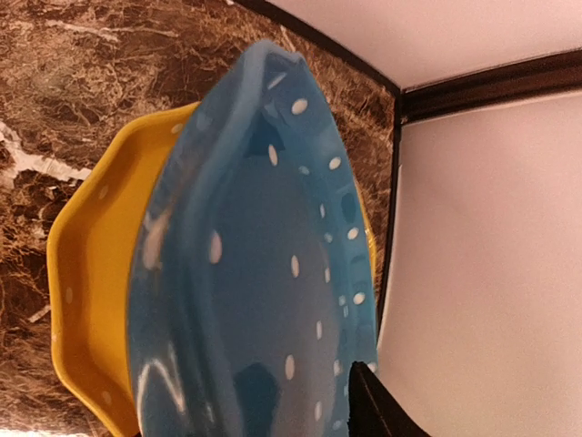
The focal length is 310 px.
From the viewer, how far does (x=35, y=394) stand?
4.41 inches

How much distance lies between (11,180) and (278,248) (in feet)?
0.459

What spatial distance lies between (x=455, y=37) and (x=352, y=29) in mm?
97

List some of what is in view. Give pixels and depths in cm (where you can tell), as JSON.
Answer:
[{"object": "blue spotted plate", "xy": [273, 273]}, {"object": "yellow plate", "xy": [91, 273], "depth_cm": 10.7}]

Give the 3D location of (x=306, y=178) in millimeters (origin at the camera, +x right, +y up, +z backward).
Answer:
(12, 20, -155)

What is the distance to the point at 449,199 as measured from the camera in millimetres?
302

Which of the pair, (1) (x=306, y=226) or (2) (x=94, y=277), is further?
(1) (x=306, y=226)

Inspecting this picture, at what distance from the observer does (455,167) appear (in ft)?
0.989

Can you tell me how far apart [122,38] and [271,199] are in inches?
5.10

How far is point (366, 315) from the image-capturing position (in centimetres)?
17.9

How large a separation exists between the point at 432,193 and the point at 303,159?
230mm

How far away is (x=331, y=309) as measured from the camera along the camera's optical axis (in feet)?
0.543

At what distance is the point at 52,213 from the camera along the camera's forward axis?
12.6 cm

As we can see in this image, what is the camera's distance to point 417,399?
0.274 metres

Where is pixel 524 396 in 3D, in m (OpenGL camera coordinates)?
(0.216, -0.158, -0.188)

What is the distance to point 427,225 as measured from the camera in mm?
318

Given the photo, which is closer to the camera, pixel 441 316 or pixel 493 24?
pixel 493 24

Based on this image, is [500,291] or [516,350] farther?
[500,291]
